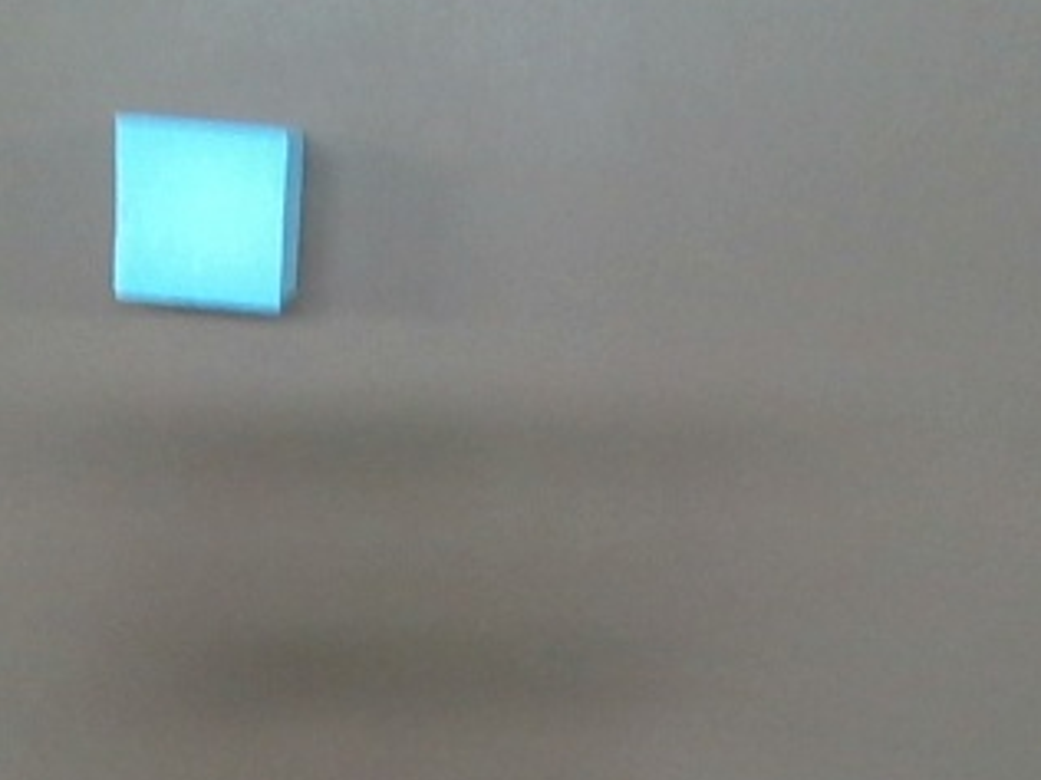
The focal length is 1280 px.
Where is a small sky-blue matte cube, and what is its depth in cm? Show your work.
Position in the image: (209, 192)
Edge pixels: (198, 309), (211, 122)
Span in the image = √((211 - 198)² + (309 - 122)²) = 187 px
Physical span ≈ 6.4 cm
Distance from the camera = focal length × physical span / span in the image = 1280 × 6.4 / 187 = 43.8 cm
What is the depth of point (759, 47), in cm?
48.0
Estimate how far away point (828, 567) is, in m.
0.545
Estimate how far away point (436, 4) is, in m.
0.475
